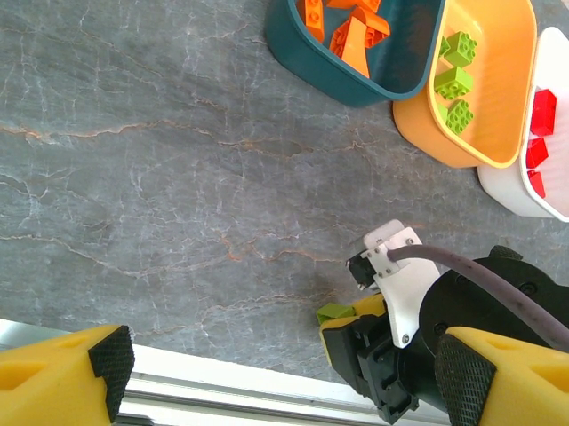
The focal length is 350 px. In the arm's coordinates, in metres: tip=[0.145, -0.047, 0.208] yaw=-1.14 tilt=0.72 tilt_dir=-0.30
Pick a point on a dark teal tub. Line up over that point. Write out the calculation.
Dark teal tub: pixel (400, 61)
Where the gripper would land: (156, 273)
Offset right in the image ≈ 0.240 m
Offset up in the image ≈ 0.211 m
Image right, in the arm's axes = (cos(yaw), sin(yaw)) = (cos(-1.14), sin(-1.14)) = (0.418, -0.909)
Image up, in the arm's axes = (-sin(yaw), cos(yaw)) = (0.909, 0.418)
Move = offset right · image right + offset up · image up = 0.240 · (0.418, -0.909) + 0.211 · (0.909, 0.418) = (0.292, -0.130) m
New position = tip + move = (0.145, -0.047) + (0.292, -0.130) = (0.437, -0.177) m
Distance to move = √(0.292² + (-0.130)²) = 0.320 m
Lined up already (within 0.02 m)? 0.320 ≥ 0.02, so no
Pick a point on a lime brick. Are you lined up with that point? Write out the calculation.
Lime brick: pixel (455, 82)
Where the gripper would land: (156, 273)
Offset right in the image ≈ 0.329 m
Offset up in the image ≈ 0.206 m
Image right, in the arm's axes = (cos(yaw), sin(yaw)) = (cos(-1.14), sin(-1.14)) = (0.418, -0.909)
Image up, in the arm's axes = (-sin(yaw), cos(yaw)) = (0.909, 0.418)
Move = offset right · image right + offset up · image up = 0.329 · (0.418, -0.909) + 0.206 · (0.909, 0.418) = (0.325, -0.213) m
New position = tip + move = (0.145, -0.047) + (0.325, -0.213) = (0.470, -0.260) m
Distance to move = √(0.325² + (-0.213)²) = 0.389 m
Lined up (within 0.02 m)? 0.389 ≥ 0.02, so no
